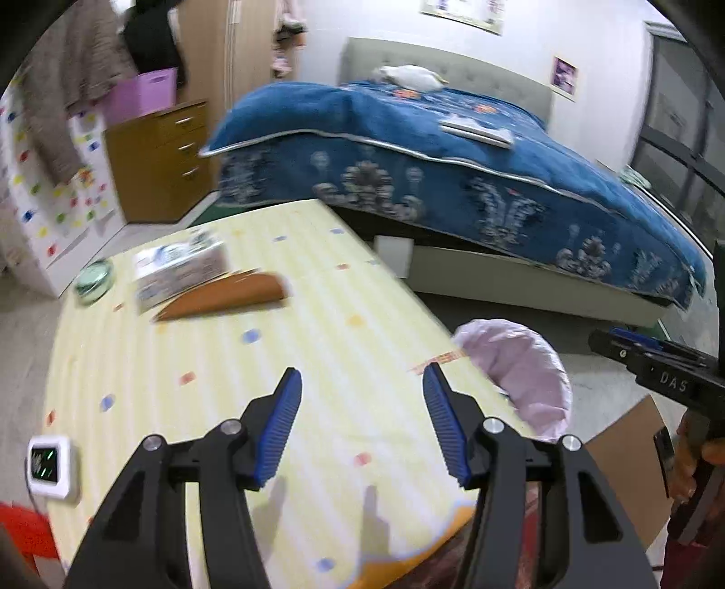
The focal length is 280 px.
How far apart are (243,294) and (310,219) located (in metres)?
0.190

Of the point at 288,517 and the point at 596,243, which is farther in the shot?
the point at 596,243

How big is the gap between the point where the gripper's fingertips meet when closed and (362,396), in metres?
0.088

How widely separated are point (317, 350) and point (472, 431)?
17.7 centimetres

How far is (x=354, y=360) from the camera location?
0.767 feet

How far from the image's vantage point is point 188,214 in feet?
4.002

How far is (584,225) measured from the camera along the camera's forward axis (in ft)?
1.622

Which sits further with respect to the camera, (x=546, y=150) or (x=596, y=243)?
(x=596, y=243)

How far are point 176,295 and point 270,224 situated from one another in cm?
17.6

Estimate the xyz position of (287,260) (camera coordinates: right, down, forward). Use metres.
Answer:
(-0.089, -0.055, 0.322)

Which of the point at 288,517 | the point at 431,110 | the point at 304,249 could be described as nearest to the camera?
the point at 288,517

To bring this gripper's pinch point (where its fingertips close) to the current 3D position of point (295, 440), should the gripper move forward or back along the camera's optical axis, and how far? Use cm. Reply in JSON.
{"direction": "forward", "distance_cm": 4.9}

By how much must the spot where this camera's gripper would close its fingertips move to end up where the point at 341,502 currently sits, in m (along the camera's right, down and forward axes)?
(-0.013, 0.094, 0.020)

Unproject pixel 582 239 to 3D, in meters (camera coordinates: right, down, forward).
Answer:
(0.550, -0.166, 0.522)

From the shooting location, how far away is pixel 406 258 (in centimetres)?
64.5

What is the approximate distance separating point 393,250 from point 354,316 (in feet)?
1.303

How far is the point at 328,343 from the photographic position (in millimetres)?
244

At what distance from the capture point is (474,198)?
503 millimetres

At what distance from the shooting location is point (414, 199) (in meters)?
0.529

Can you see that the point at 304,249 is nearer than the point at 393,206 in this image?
Yes

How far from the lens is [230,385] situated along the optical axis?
20.2 cm

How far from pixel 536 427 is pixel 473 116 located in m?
1.752

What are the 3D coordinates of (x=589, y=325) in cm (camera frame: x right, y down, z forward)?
(100.6, 8.5, 93.1)

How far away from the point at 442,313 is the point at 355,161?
572mm

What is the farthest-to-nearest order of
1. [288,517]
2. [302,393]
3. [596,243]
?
[596,243]
[302,393]
[288,517]

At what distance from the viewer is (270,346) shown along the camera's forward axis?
23.4 centimetres

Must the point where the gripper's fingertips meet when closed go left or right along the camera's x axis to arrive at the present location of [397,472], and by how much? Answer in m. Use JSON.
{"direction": "right", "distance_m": 0.025}
